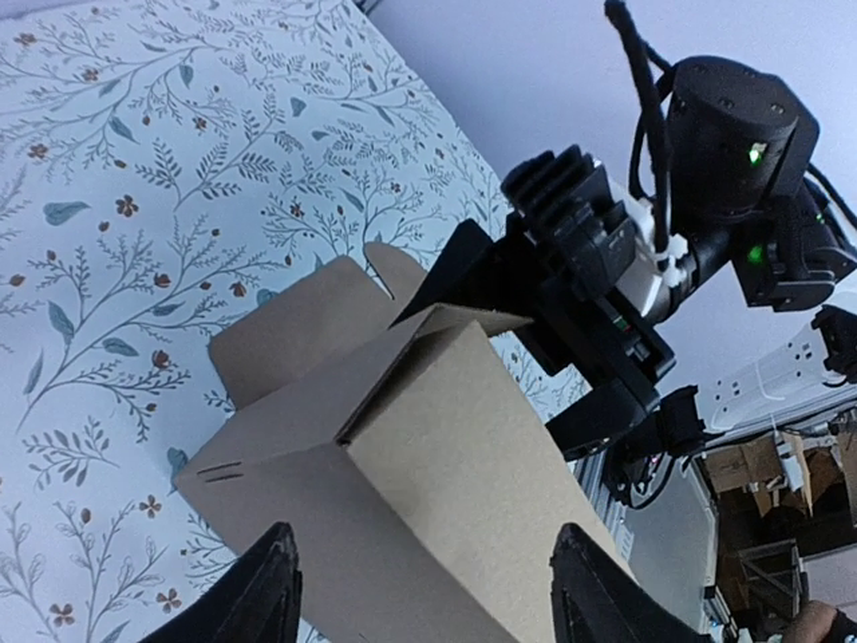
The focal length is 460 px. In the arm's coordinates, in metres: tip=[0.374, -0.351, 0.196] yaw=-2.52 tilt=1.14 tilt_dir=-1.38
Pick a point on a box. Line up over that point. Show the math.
Box: at (426, 492)
Spot straight below the gripper: (197, 538)
Offset right in the picture ≈ 0.010 m
Offset up in the picture ≈ 0.016 m
Picture right, in the arm's axes = (cos(yaw), sin(yaw)) = (cos(-2.52), sin(-2.52)) = (-0.813, -0.582)
Picture up, in the arm's axes = (-sin(yaw), cos(yaw)) = (0.582, -0.813)
Move = offset right × picture right + offset up × picture up = 0.010 × (-0.813, -0.582) + 0.016 × (0.582, -0.813) = (0.001, -0.019) m
New position = tip + move = (0.374, -0.351) + (0.001, -0.019) = (0.375, -0.370) m
Length of the move = √(0.001² + (-0.019)²) = 0.019 m
Lined up already (within 0.02 m)? 0.019 < 0.02, so yes
